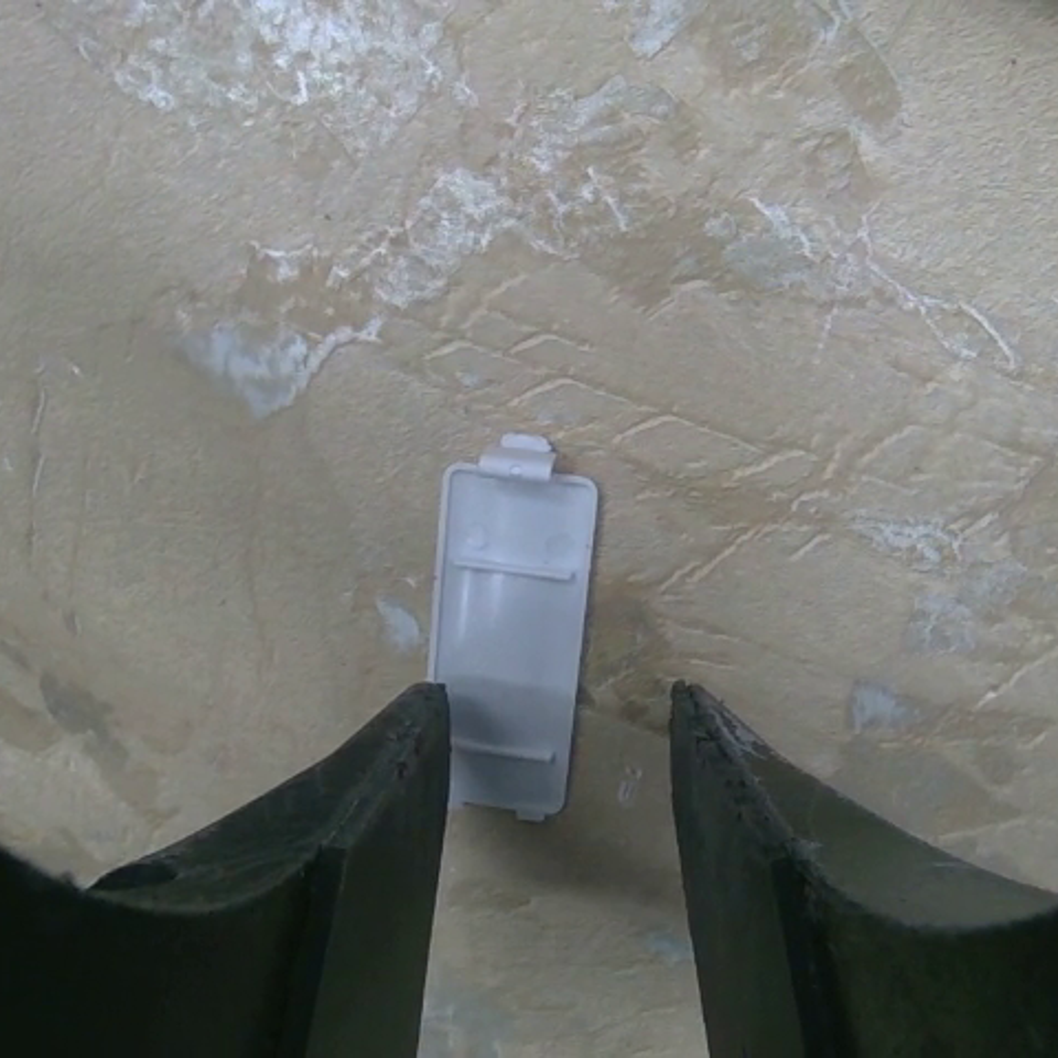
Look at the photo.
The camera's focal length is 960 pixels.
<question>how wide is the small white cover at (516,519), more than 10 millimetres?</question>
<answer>yes</answer>
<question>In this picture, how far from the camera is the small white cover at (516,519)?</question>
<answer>149 millimetres</answer>
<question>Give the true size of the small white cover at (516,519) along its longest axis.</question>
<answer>61 millimetres</answer>
